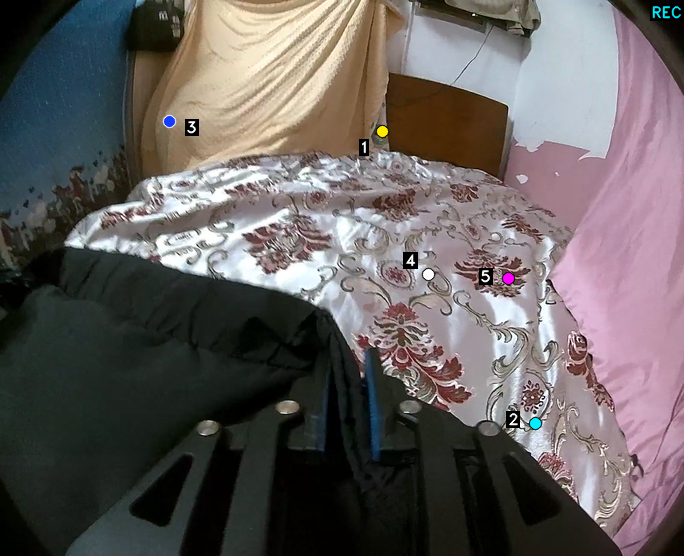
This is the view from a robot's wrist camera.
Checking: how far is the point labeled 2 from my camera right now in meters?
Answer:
0.190
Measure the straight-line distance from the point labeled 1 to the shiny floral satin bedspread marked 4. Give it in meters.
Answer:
1.149
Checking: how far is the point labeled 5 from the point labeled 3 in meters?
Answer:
1.346
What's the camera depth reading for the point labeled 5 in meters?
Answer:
0.414
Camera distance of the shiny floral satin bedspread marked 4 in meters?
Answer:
0.414
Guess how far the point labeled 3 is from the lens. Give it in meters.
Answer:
0.795
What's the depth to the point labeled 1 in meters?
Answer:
1.215
